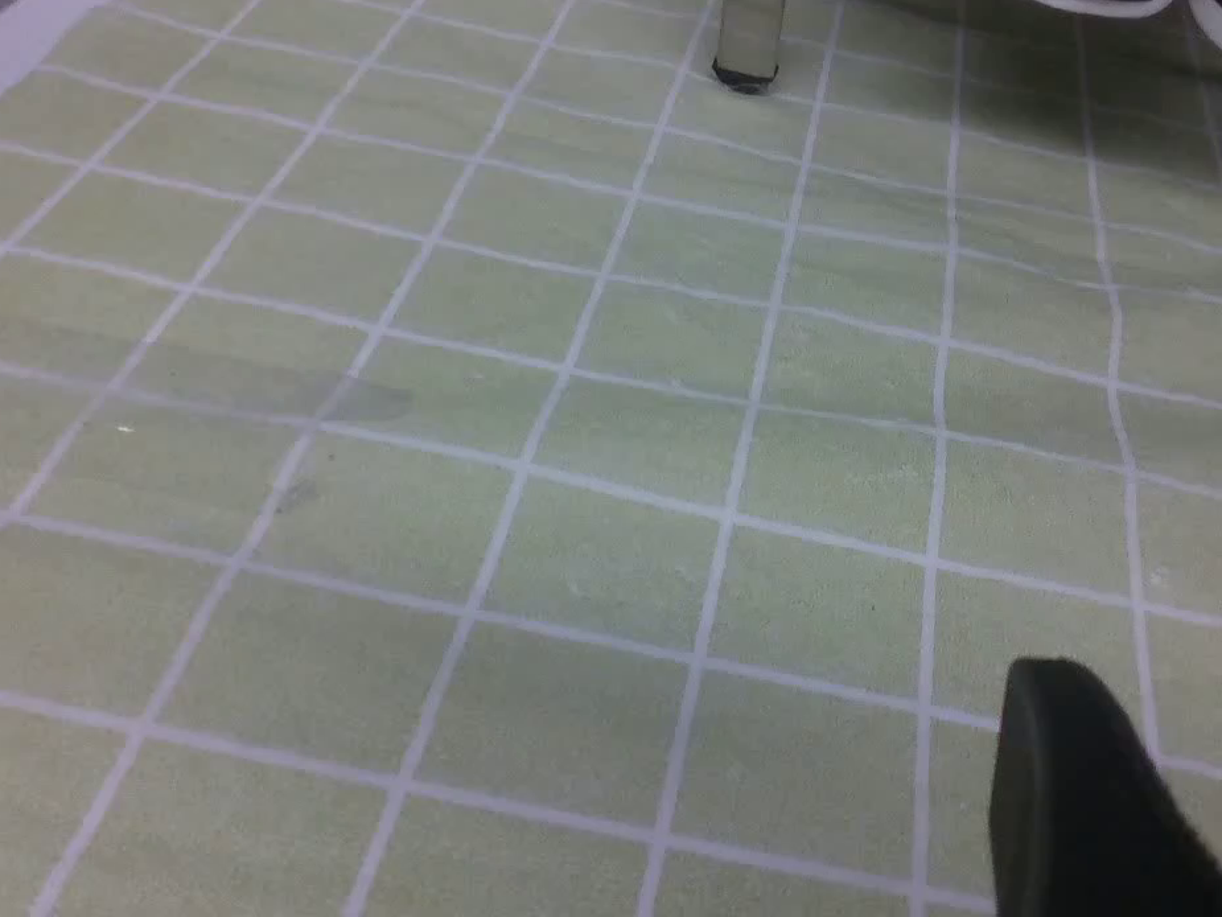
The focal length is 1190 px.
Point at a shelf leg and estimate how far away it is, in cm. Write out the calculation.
Location: (752, 20)
Opposite edges: (718, 24), (781, 31)
Apparent size = sqrt((781 - 718)**2 + (31 - 24)**2) = 63 px
Real size ~ 2.1 cm
Depth = focal length * real size / apparent size = 1190 * 2.1 / 63 = 39.7 cm
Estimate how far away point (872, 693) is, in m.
0.248
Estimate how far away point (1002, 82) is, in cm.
44.0
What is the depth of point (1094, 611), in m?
0.271
